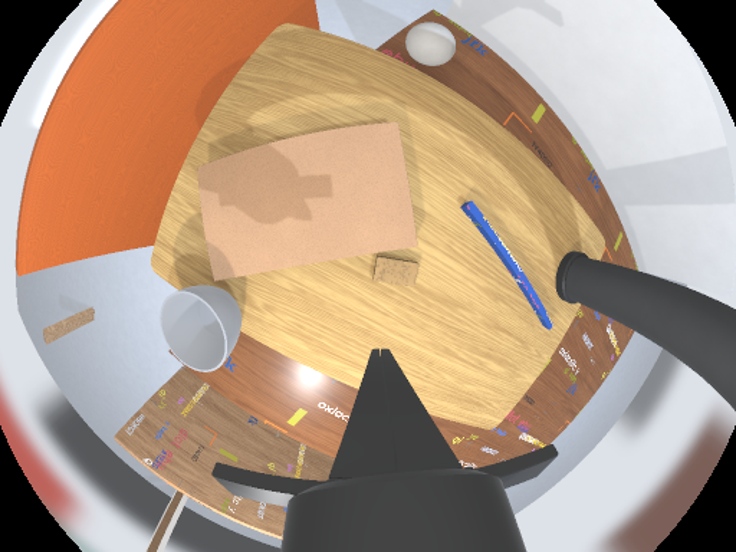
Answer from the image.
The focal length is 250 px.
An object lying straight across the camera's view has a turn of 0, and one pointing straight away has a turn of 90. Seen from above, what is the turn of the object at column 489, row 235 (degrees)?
45

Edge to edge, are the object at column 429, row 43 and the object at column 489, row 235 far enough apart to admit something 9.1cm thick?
yes

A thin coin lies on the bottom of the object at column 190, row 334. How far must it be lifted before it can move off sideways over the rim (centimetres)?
7.1

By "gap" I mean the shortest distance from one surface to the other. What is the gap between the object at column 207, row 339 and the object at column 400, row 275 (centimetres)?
17.7

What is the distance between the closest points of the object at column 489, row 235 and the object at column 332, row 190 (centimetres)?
7.1

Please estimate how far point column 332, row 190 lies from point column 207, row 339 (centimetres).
27.3

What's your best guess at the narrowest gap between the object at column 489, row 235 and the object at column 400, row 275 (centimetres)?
9.1

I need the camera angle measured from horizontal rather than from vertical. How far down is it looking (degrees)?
78

